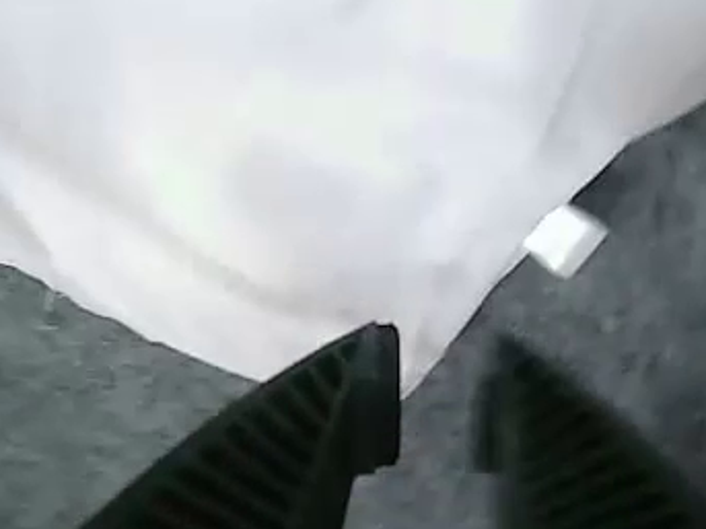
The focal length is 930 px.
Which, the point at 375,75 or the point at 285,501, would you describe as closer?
the point at 285,501

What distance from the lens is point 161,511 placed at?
9.6cm

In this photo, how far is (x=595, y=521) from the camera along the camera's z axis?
9.2cm

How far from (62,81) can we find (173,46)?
0.025m

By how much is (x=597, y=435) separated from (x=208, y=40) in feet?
0.400

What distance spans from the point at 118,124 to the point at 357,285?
2.41 inches

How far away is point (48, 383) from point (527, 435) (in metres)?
0.160

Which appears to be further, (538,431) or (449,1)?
(449,1)

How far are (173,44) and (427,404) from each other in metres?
0.103

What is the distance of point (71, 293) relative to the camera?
22.2 centimetres

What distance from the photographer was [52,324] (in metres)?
0.228

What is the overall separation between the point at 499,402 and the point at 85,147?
0.126m

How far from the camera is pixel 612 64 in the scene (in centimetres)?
18.3

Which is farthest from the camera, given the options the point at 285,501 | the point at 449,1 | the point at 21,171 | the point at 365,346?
the point at 21,171

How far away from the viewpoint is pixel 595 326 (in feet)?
0.702

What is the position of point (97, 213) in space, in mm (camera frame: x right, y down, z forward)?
(-55, -11, 211)

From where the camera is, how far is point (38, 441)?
246 mm

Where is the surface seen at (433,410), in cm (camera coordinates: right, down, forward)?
(2.0, 3.6, 22.9)

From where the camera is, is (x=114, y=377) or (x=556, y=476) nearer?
(x=556, y=476)

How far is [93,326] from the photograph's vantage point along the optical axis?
0.747ft

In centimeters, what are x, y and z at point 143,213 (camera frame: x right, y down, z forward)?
(-4.5, -1.1, 21.0)

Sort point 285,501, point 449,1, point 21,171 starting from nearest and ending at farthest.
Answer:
point 285,501 < point 449,1 < point 21,171

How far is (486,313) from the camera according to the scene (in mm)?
215
